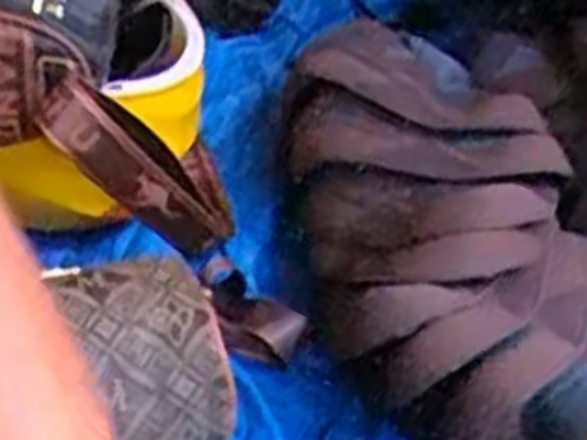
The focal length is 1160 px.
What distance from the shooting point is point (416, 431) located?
0.77m

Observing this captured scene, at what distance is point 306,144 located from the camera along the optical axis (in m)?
0.92

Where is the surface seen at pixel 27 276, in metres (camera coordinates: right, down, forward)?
(-0.056, 0.012, 0.240)

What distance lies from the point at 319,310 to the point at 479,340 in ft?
0.41

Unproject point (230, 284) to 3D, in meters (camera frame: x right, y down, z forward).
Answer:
(-0.047, 0.048, 0.859)

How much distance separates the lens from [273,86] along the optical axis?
1.00 metres

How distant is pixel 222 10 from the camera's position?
1029 mm

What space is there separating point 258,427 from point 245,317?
84 millimetres

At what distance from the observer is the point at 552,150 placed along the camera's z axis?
81.3 cm

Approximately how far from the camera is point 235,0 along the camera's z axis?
1023mm

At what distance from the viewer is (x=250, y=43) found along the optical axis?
1.02m

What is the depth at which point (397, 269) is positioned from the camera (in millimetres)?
792

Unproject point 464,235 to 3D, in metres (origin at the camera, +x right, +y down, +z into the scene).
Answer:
(0.113, 0.011, 0.774)

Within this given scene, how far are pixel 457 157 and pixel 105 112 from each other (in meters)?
0.26

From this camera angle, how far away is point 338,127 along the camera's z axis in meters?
0.90
